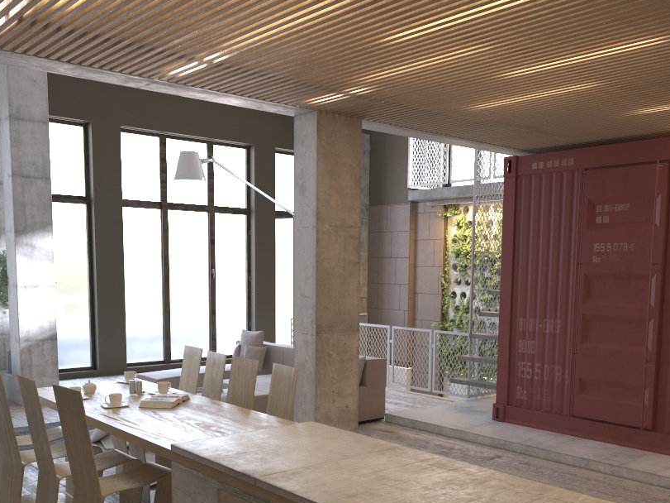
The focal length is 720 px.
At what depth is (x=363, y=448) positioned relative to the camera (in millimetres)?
3900

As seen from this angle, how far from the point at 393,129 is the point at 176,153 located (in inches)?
289

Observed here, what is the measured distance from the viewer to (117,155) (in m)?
12.8

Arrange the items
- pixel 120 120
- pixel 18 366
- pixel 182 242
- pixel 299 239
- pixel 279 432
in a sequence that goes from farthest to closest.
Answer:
1. pixel 182 242
2. pixel 120 120
3. pixel 18 366
4. pixel 299 239
5. pixel 279 432

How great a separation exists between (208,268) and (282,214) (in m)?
2.03

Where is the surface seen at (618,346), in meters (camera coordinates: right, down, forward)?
(2.93, 0.97, 7.36)

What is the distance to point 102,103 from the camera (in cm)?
1268

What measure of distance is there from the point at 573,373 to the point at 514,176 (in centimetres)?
234

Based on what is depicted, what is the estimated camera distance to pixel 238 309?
47.6ft

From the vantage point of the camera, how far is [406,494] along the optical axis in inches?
122

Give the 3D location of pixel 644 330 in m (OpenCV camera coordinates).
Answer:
(3.11, 0.79, 7.17)

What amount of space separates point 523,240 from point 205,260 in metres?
7.35

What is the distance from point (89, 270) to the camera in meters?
12.5

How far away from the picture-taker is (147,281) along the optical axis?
43.6 ft

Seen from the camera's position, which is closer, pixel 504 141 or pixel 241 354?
pixel 504 141

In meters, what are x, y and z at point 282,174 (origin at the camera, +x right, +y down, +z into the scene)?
(-1.06, -1.55, 15.28)

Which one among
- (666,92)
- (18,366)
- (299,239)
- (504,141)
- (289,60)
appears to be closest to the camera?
(289,60)

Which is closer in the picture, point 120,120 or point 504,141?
point 504,141

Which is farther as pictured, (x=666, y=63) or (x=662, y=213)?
(x=662, y=213)

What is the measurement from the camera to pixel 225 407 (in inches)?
207

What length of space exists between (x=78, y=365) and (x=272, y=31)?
31.1 ft

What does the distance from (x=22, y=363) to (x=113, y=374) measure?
2.96 m

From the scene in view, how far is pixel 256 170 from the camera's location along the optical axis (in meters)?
14.6
